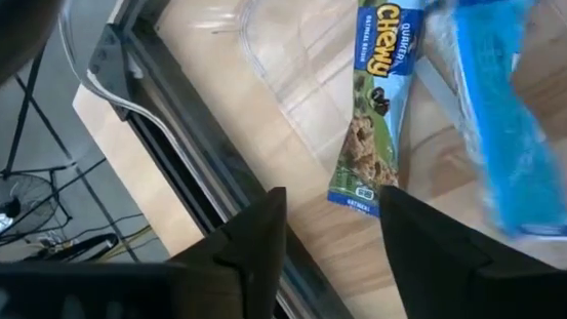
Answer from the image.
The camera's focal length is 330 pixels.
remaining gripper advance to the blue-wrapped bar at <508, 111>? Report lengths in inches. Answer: 1.5
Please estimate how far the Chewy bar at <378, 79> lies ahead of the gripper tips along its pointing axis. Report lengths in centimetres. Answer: 7.2
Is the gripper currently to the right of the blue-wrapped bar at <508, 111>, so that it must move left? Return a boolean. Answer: False
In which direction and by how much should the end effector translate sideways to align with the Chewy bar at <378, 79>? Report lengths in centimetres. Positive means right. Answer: 2.6
